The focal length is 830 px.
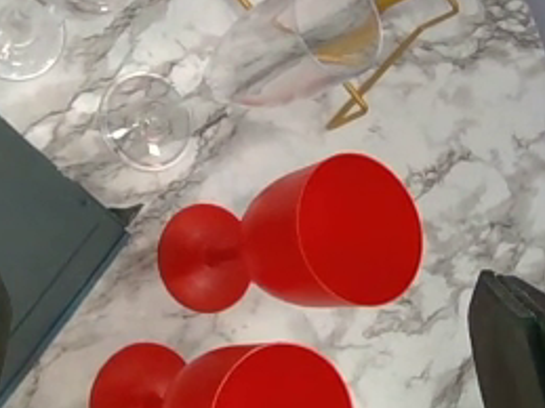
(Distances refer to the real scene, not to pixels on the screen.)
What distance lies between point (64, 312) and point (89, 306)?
0.05 m

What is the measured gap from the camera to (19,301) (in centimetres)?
45.3

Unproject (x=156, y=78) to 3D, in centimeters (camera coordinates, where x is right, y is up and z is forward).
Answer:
(-8.0, 8.6, 56.8)

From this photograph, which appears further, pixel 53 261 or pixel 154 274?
pixel 154 274

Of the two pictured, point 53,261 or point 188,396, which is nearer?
point 188,396

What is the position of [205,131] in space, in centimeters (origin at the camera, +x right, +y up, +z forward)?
(-4.8, 5.1, 58.3)

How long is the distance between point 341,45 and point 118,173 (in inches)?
8.18

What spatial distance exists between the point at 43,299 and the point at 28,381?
0.06 meters

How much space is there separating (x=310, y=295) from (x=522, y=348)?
31.1 centimetres

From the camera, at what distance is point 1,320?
151 millimetres

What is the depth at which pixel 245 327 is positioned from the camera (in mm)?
580

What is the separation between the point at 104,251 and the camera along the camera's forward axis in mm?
483

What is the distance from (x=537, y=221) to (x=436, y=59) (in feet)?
0.60

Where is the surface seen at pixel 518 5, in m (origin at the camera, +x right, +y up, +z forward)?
(0.240, 0.194, 0.799)

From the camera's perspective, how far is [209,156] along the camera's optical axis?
0.58 meters

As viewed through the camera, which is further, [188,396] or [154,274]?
[154,274]

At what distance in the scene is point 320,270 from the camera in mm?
446

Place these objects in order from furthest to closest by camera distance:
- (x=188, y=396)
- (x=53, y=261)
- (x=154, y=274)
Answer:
(x=154, y=274) → (x=53, y=261) → (x=188, y=396)

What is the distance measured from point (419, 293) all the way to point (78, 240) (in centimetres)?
31.0

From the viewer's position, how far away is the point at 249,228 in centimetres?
46.5

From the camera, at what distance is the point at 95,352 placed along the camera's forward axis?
0.52m

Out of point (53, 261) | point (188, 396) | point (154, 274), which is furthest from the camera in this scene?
point (154, 274)

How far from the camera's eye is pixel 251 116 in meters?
0.61
